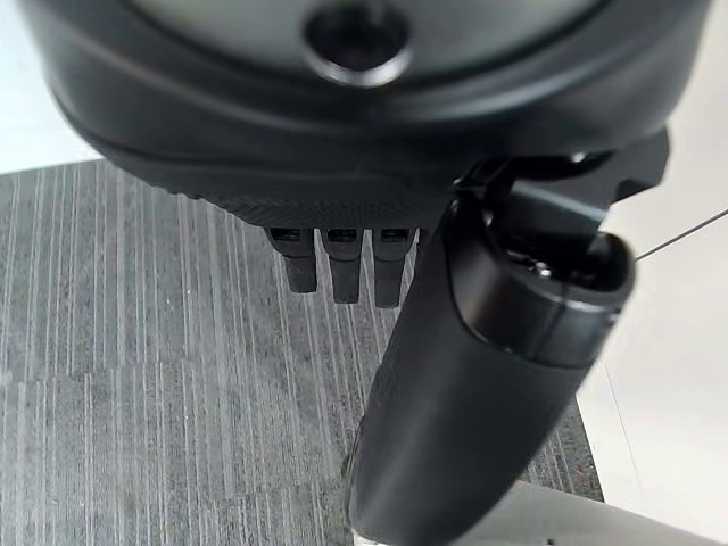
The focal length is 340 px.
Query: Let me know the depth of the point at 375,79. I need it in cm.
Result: 5.0
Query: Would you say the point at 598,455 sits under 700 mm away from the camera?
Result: Yep.
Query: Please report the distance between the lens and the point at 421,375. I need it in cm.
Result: 7.3
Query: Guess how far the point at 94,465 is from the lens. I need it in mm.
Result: 521
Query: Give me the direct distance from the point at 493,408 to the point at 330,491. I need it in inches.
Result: 21.8
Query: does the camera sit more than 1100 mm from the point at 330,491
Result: Nope.
